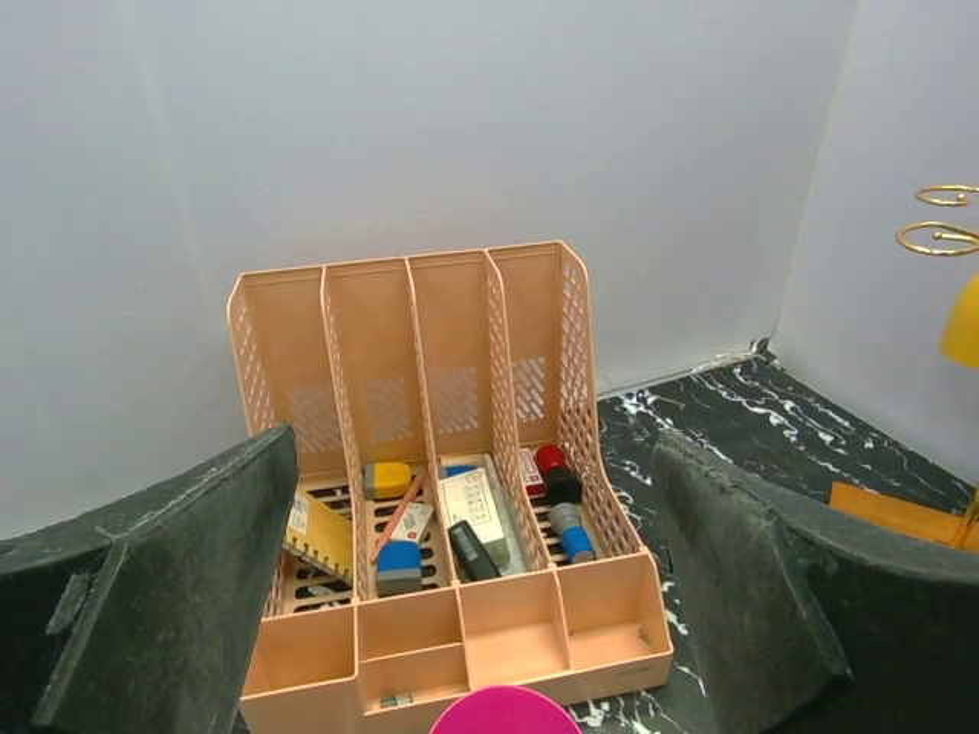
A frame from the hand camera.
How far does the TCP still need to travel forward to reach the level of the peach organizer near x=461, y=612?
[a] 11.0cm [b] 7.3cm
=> b
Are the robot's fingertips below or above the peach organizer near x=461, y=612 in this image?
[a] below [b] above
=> b
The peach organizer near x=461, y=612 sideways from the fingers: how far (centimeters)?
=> 1.2cm to the left.
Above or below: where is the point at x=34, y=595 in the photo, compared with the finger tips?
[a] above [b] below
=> b
